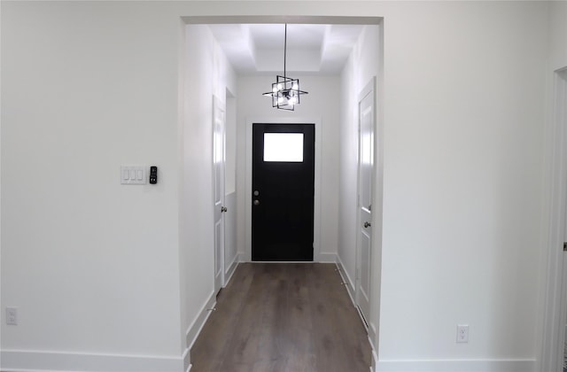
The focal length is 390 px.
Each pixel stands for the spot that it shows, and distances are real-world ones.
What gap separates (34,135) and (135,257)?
3.14ft

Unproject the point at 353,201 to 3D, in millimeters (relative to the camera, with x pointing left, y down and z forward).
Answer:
(-724, 159, 3959)

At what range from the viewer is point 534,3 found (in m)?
2.22

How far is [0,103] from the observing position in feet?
7.70

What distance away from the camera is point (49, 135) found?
233cm

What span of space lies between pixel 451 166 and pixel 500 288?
801 mm

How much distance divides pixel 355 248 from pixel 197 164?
176cm

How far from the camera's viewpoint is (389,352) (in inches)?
91.0

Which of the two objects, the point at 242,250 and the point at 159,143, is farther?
the point at 242,250

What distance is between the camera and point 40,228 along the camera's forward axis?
236cm

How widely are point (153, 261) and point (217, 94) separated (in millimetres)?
2107

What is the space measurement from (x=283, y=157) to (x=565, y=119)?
136 inches

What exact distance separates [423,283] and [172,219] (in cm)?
155

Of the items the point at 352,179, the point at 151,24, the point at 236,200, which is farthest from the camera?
the point at 236,200

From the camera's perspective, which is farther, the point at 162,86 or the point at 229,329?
the point at 229,329

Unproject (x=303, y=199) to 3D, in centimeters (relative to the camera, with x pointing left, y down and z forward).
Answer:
(-27, 19, 528)

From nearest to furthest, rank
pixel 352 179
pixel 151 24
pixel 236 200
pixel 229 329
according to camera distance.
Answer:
pixel 151 24 → pixel 229 329 → pixel 352 179 → pixel 236 200

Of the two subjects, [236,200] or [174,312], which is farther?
[236,200]

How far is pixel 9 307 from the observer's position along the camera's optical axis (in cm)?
241

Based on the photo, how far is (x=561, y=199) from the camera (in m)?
2.20

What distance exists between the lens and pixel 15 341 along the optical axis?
242 centimetres

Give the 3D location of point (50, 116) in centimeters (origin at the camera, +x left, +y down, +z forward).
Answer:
(140, -42, 232)

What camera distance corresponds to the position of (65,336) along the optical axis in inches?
94.3
